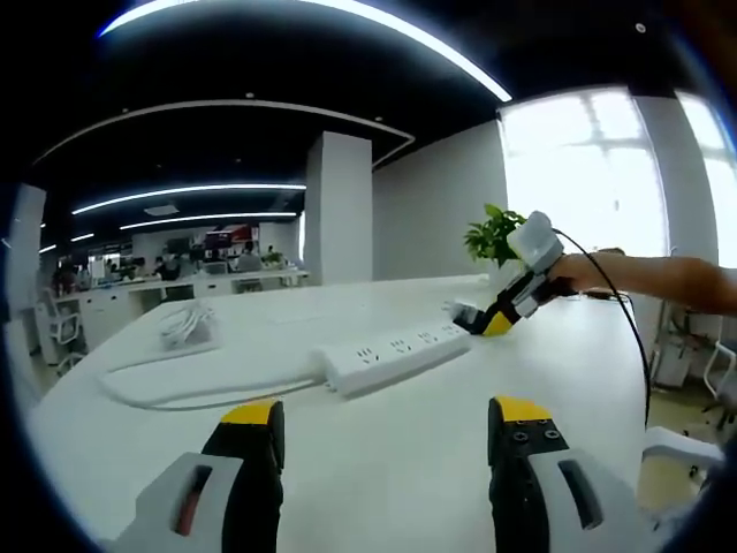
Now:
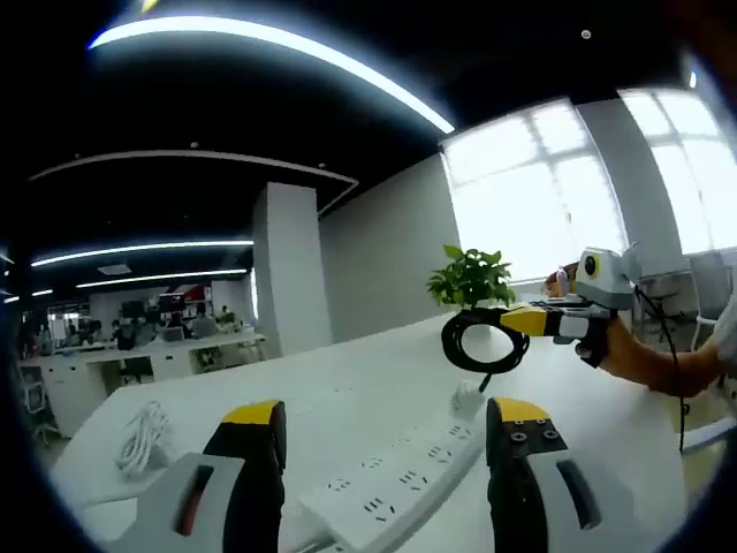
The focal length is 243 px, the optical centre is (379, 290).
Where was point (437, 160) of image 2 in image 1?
[493, 126]
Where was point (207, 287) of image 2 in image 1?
[255, 227]
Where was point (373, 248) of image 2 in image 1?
[424, 203]
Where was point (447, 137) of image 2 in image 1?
[505, 105]
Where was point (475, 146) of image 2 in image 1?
[532, 119]
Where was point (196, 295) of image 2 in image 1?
[243, 234]
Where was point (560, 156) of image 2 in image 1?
[614, 143]
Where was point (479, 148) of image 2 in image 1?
[536, 120]
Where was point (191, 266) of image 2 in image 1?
[240, 207]
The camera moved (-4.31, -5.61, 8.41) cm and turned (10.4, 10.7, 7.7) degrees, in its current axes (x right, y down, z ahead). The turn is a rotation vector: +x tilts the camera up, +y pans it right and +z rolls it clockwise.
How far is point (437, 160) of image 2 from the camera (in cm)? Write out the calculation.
Same point in image 1: (493, 126)
Lens distortion: too large to triangulate
Depth ≈ 239.4 cm
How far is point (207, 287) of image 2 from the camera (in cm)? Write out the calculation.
Same point in image 1: (255, 227)
Lens distortion: too large to triangulate
Depth ≈ 414.2 cm
